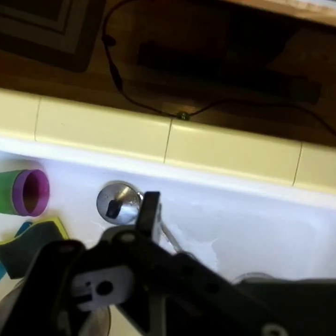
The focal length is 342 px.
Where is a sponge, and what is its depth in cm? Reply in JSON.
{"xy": [25, 247], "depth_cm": 60.4}
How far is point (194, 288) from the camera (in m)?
0.084
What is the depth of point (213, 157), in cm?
40.7
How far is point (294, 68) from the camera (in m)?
1.344
